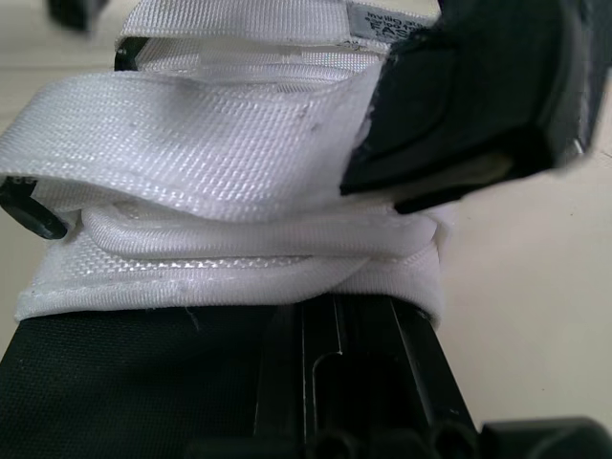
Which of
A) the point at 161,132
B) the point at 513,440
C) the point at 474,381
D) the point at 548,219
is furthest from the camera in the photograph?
the point at 548,219

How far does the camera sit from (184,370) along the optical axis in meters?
0.070

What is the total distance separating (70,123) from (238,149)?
3.0 cm

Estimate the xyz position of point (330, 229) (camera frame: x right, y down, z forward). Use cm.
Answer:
(0.4, 0.0, 6.3)

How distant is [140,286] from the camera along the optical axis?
69mm

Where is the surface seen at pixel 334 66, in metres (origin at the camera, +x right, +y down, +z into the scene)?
(0.006, -0.039, 0.089)

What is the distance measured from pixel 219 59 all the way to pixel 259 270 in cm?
5.3

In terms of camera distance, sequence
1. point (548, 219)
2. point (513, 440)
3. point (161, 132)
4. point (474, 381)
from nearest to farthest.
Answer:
point (513, 440), point (161, 132), point (474, 381), point (548, 219)

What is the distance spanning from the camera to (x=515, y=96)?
0.041m

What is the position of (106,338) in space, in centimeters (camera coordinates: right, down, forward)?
(-4.0, 2.1, 7.3)

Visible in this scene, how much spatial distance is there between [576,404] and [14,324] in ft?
0.481

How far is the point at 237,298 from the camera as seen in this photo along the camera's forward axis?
0.065 meters

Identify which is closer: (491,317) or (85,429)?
(85,429)

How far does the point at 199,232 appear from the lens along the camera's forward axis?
0.065 m

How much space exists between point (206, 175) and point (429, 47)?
3.8cm

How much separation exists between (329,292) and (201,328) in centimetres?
2.7

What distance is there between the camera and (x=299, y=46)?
0.088 m

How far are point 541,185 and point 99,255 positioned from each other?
18.4 centimetres

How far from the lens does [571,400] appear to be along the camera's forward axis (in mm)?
101

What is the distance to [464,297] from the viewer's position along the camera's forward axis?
11.9 centimetres

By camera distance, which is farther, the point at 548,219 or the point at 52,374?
the point at 548,219

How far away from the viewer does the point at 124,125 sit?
0.210 ft
